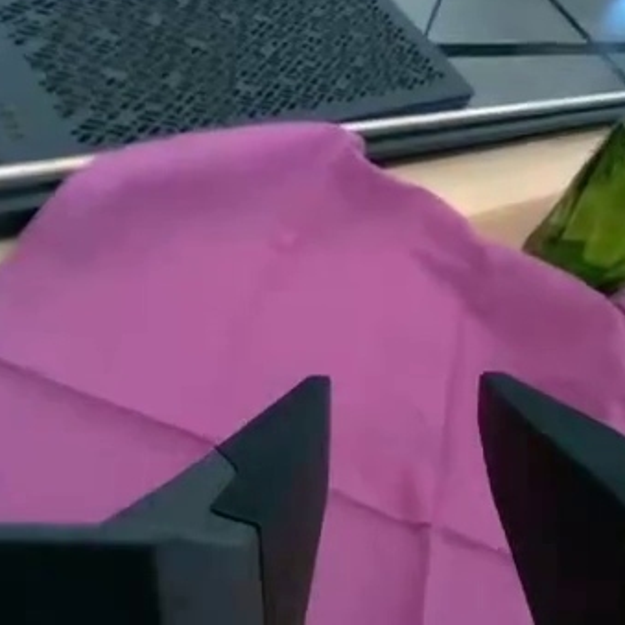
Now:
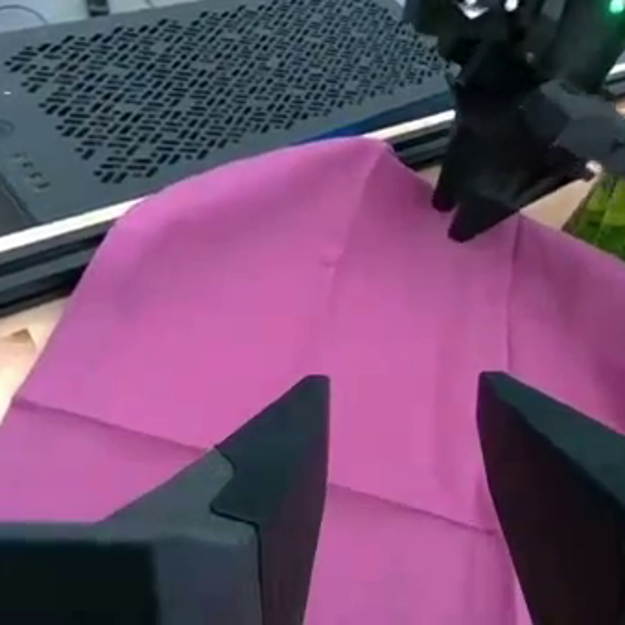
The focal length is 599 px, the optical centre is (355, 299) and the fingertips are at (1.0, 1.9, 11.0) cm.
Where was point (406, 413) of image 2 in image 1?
[345, 403]
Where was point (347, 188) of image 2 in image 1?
[312, 173]
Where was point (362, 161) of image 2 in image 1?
[330, 148]
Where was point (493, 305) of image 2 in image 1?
[445, 307]
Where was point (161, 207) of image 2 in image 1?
[124, 164]
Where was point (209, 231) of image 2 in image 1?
[169, 195]
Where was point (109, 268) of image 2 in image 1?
[60, 217]
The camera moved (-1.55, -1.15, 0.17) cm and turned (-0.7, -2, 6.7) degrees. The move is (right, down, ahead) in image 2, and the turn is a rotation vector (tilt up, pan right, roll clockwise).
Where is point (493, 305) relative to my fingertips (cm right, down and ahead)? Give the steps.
Same point in image 1: (445, 307)
Lens distortion: small
Corrected for the turn = (445, 307) rotated by (0.7, 2, -6.7) degrees = (466, 288)
Parallax in x = 466 - 493 = -27 px
Pixels from centre = 466 - 355 = 111 px
Depth = (focal length * move right - pixels from centre * move ahead) / parallax = (599 * (-1.55) - 111 * 0.17) / (-27) = (-928.45 - 18.87) / (-27) = -947.32 / (-27) = 35.1 cm
Right of the camera = (x - centre x) * depth / focal length = (493 - 355) * 35.1 / 599 = 8.1 cm
Down from the camera = (y - centre y) * depth / focal length = (305 - 299) * 35.1 / 599 = 0.4 cm
Offset = (right, down, depth) - fingertips = (8.1, 0.4, 35.1) - (1.0, 1.9, 11.0) = (7.1, -1.5, 24.1) cm
Would the fingertips close on that exact spot? no
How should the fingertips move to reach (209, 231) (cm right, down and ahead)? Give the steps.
Same point in image 1: (169, 195)
Lens distortion: small
Corrected for the turn = (169, 195) rotated by (0.7, 2, -6.7) degrees = (180, 210)
Parallax in x = 180 - 209 = -29 px
Pixels from centre = 180 - 355 = -175 px
Depth = (focal length * move right - pixels from centre * move ahead) / parallax = (599 * (-1.55) - (-175) * 0.17) / (-29) = (-928.45 - (-29.75)) / (-29) = -898.7 / (-29) = 31.0 cm
Right of the camera = (x - centre x) * depth / focal length = (209 - 355) * 31.0 / 599 = -7.6 cm
Down from the camera = (y - centre y) * depth / focal length = (231 - 299) * 31.0 / 599 = -3.5 cm
Offset = (right, down, depth) - fingertips = (-7.6, -3.5, 31.0) - (1.0, 1.9, 11.0) = (-8.6, -5.4, 20.0) cm
Would the fingertips close on that exact spot? no
